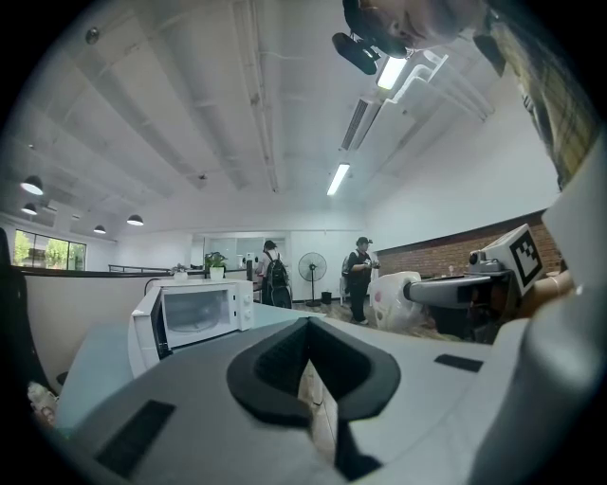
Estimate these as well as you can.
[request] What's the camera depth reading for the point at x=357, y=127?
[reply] Approximately 1.51 m.
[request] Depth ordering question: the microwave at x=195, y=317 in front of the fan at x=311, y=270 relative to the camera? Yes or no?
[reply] Yes.
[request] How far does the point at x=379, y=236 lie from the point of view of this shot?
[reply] Approximately 3.96 m.
